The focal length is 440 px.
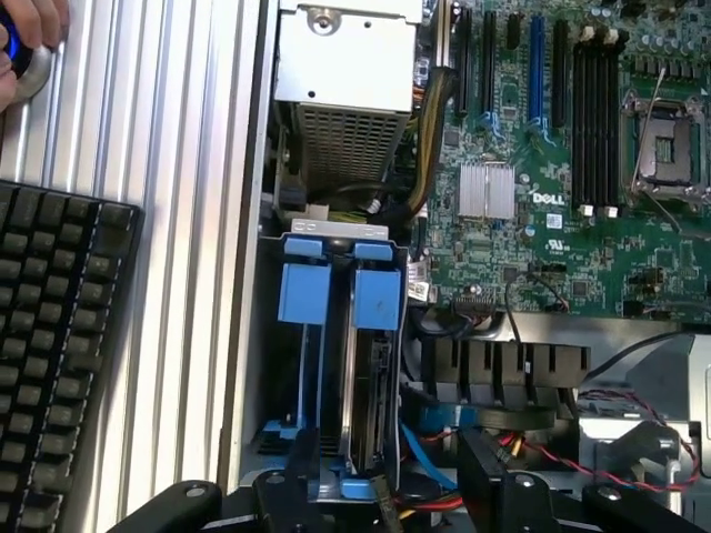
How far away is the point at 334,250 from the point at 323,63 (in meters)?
0.08

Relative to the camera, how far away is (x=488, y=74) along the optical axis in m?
0.35

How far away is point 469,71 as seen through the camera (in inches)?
13.68

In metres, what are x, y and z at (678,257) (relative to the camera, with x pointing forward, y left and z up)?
(0.354, -0.265, 0.012)

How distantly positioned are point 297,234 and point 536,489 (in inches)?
5.48

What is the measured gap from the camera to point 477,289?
1.103 feet

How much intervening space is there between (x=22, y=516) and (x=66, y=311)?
0.14 meters

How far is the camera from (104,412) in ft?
1.09

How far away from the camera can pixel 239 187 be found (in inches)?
14.03

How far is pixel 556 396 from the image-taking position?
0.852 feet

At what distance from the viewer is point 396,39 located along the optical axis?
199 mm

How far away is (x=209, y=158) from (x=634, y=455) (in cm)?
35.0

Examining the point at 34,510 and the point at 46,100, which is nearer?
the point at 34,510

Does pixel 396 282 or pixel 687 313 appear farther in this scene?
pixel 687 313

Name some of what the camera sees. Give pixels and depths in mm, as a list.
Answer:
- disk (377, 372): 198 mm
- black keyboard (54, 354): 305 mm

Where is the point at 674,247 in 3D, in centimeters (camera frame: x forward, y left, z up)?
(35.4, -26.2, 2.0)

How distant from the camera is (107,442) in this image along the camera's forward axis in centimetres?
33.2
